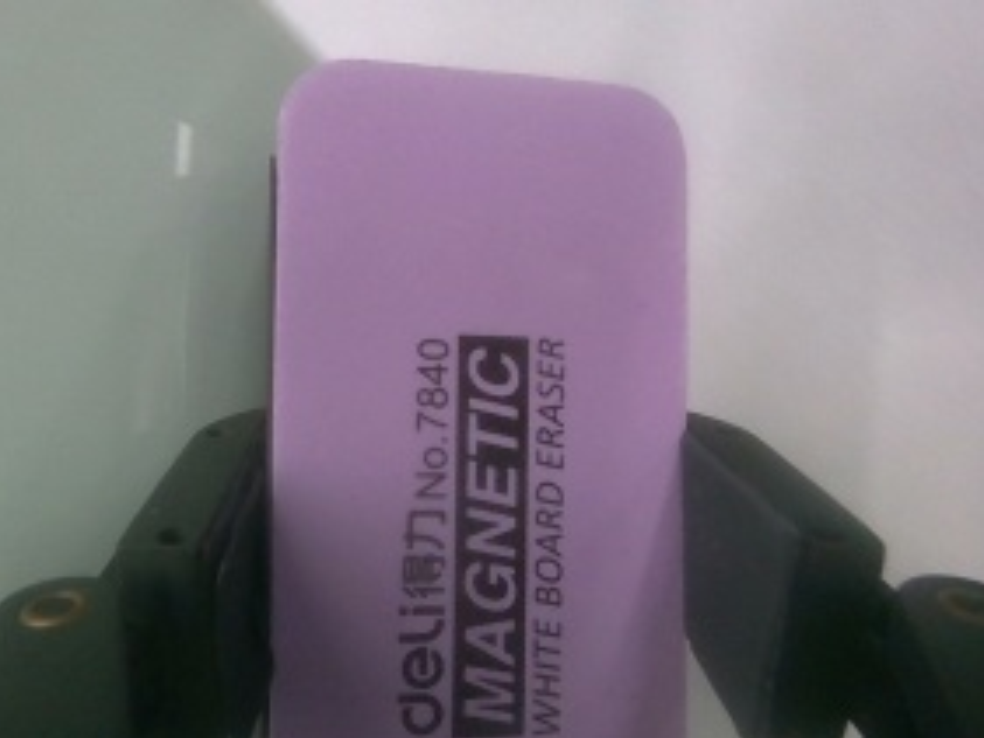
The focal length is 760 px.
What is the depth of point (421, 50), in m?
0.345
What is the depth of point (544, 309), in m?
0.083
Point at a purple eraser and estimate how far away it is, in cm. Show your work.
Pixel: (477, 708)
Edges: (274, 451), (677, 451)
Size in the image = 677 - 274 = 403 px
True size ≈ 4.4 cm
Depth = focal length · true size / size in the image = 760 · 4.4 / 403 = 8.3 cm
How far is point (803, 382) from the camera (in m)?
0.200
